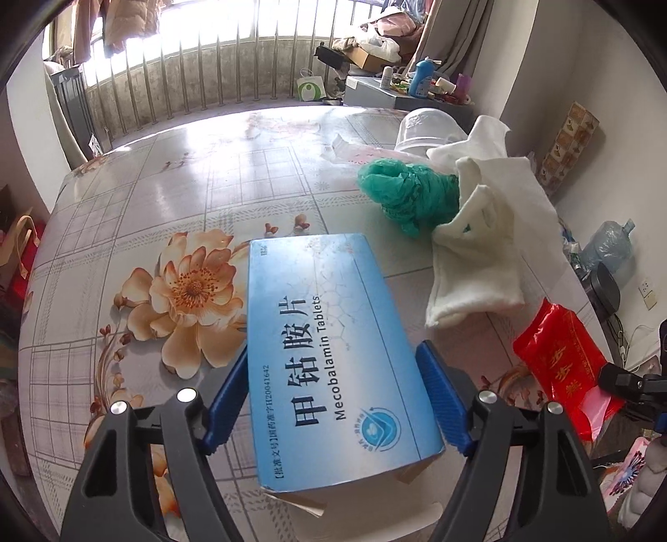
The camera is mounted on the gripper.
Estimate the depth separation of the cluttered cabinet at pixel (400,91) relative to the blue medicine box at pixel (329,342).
721 mm
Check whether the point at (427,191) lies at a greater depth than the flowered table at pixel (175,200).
no
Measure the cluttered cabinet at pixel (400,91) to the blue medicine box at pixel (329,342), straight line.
1112 mm
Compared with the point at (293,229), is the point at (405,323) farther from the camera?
no
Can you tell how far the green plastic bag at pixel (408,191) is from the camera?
173 mm
